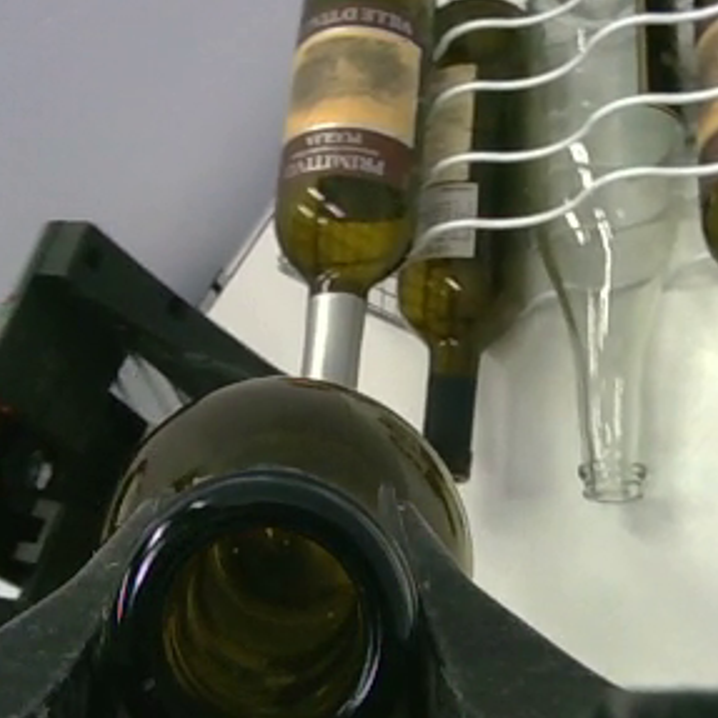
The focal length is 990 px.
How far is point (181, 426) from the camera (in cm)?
18.0
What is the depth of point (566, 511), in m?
0.53
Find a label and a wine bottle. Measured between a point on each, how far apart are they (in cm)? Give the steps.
Label: pixel (359, 53), depth ~ 49.4 cm
Wine bottle: pixel (348, 163), depth ~ 47.6 cm
Difference across the image ~ 6.0 cm
Depth difference = 49.4 - 47.6 = 1.8 cm
Distance = sqrt(difference across the image**2 + depth difference**2) = sqrt(6.0**2 + 1.8**2) = 6.3 cm
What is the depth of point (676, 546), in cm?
48.4
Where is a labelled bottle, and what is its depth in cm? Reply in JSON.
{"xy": [609, 251], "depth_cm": 49.6}
